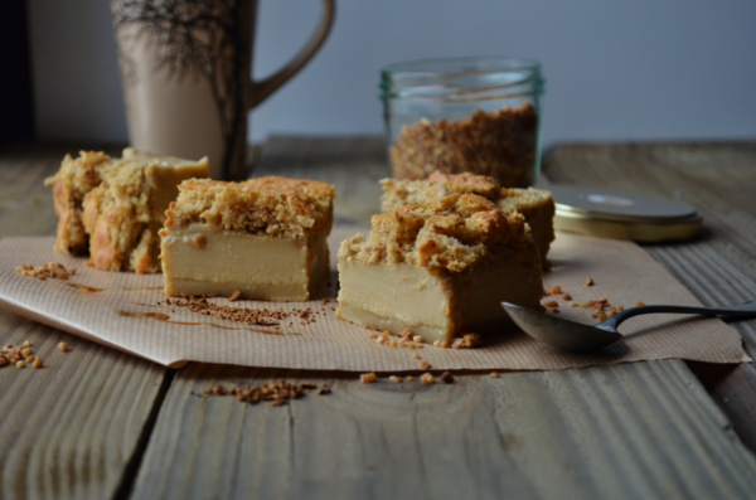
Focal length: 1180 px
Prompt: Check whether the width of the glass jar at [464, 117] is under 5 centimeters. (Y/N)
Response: N

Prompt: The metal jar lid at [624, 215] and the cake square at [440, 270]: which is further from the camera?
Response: The metal jar lid

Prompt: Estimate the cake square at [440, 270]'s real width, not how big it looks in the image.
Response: ~5.2 centimeters

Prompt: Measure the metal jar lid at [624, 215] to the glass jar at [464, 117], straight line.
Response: ~10.2 centimeters

